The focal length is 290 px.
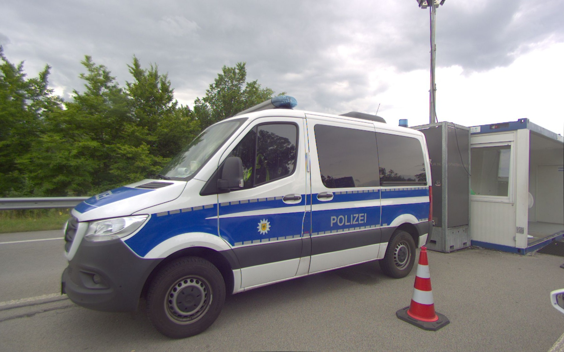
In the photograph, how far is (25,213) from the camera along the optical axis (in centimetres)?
970

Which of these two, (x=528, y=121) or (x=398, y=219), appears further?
(x=528, y=121)

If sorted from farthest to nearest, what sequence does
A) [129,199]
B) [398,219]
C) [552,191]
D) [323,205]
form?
[552,191]
[398,219]
[323,205]
[129,199]

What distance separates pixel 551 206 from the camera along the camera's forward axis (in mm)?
10213

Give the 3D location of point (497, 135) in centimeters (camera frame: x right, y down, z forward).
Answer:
(480, -92, 652)

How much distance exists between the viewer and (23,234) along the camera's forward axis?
6643mm

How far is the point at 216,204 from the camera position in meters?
2.82

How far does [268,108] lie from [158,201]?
174cm

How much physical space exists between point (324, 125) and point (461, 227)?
5.03m

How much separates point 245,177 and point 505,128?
19.2 ft

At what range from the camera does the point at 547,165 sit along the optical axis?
10342mm

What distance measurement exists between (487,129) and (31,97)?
19.3 m

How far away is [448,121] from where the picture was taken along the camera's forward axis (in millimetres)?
6241

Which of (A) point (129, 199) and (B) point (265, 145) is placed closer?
(A) point (129, 199)

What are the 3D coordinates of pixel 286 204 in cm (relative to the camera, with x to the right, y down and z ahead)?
(2, 28, 327)

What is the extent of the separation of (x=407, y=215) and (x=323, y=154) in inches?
75.5

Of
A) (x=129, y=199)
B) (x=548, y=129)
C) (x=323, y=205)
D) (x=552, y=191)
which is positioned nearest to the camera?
(x=129, y=199)

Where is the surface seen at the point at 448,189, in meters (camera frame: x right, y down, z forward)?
(3.58, 0.24, 6.32)

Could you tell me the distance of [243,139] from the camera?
183 inches

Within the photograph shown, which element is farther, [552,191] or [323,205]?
[552,191]

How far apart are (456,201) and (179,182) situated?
6136 millimetres

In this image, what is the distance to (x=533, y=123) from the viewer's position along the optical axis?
648 centimetres

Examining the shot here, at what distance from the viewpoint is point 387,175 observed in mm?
4244
